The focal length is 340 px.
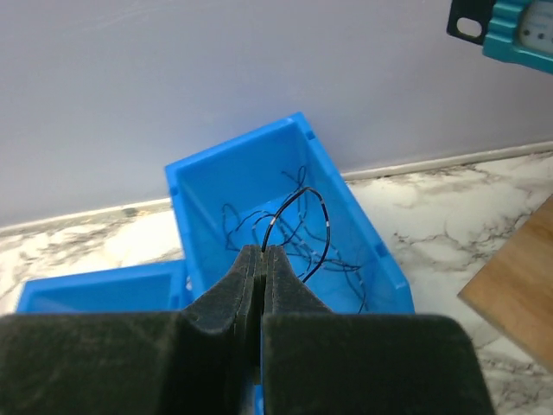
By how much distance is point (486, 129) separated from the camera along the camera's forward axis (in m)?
0.389

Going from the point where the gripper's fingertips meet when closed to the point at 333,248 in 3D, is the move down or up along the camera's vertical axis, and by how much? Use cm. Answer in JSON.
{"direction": "down", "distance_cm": 2.3}

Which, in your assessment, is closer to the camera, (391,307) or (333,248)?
(391,307)

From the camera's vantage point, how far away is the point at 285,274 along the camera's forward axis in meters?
0.105

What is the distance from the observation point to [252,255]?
12.6cm

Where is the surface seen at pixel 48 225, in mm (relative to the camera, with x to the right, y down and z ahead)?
(-332, 23, 484)

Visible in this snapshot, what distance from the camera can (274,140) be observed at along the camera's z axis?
34.8 centimetres

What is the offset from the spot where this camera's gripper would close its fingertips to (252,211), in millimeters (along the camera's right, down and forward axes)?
(-26, -17, 273)

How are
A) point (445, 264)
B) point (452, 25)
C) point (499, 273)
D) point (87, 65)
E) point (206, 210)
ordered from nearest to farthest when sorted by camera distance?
point (452, 25) < point (87, 65) < point (499, 273) < point (445, 264) < point (206, 210)

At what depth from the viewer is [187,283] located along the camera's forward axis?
274 mm

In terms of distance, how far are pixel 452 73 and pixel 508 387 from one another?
0.950 feet

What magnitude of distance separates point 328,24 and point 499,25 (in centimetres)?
18.3

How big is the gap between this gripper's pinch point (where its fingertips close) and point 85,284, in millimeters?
215

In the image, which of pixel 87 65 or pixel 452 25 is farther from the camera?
pixel 87 65

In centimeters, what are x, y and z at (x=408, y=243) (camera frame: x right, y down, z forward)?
(14.1, 3.7, 37.0)

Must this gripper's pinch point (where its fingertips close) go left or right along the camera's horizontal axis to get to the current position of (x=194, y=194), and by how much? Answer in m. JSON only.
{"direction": "left", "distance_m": 0.084}

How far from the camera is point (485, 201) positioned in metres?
0.379

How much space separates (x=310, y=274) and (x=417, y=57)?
0.237 m

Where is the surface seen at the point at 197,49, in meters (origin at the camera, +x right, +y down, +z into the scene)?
(-0.071, -0.140, 0.296)

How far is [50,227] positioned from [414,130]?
50.5 centimetres

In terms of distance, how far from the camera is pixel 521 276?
12.51 inches

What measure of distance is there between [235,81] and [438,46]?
0.190 meters

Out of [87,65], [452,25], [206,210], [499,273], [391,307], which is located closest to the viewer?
[452,25]

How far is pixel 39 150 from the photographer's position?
384 millimetres

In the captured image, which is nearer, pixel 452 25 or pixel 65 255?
pixel 452 25

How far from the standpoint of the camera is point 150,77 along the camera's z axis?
0.316 metres

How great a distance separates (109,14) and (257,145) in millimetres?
165
